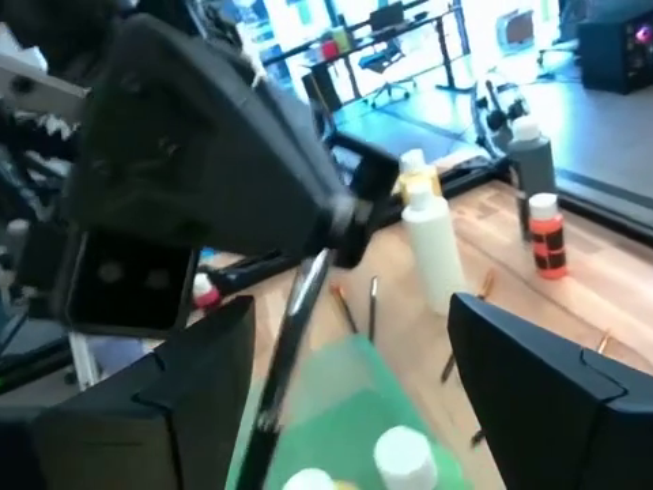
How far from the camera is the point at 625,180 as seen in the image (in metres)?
2.179

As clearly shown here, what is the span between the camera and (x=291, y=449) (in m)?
0.440

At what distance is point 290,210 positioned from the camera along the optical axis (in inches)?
3.55

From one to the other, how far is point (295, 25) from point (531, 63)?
236.9cm

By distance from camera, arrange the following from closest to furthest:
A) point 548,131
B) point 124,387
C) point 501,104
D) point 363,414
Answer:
point 124,387
point 363,414
point 501,104
point 548,131

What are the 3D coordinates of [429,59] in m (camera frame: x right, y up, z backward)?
(1.094, 1.978, -4.689)

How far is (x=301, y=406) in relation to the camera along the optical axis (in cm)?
46.3

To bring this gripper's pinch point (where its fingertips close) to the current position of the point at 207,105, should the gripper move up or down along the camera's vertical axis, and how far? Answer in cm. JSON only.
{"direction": "up", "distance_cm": 5.1}

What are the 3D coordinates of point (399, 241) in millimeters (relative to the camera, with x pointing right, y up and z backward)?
(118, 6, -718)

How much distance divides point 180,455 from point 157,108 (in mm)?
92

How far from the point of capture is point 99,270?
16.0cm

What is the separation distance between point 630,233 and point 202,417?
23.87 inches

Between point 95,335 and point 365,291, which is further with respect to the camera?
point 365,291

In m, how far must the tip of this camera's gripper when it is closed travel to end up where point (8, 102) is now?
0.108

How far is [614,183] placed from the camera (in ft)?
7.193

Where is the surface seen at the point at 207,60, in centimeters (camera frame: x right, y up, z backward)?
(-3.0, 4.7, -11.0)

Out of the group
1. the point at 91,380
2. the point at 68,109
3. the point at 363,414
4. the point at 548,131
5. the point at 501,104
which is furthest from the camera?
the point at 548,131

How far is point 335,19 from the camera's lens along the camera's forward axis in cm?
425.4

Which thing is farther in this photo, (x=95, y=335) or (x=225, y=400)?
(x=95, y=335)

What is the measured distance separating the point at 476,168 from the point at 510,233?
21.7 cm

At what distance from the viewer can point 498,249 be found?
23.98 inches

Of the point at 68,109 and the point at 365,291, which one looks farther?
the point at 365,291

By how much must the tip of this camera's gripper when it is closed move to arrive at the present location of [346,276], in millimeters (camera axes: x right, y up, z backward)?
(21, -31, -573)

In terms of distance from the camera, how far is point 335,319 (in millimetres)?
600

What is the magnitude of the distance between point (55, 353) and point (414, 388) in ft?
2.033

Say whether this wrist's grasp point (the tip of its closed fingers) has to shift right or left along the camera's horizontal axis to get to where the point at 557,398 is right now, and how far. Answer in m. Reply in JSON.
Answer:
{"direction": "right", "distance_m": 0.027}

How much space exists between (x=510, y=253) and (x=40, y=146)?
0.570 metres
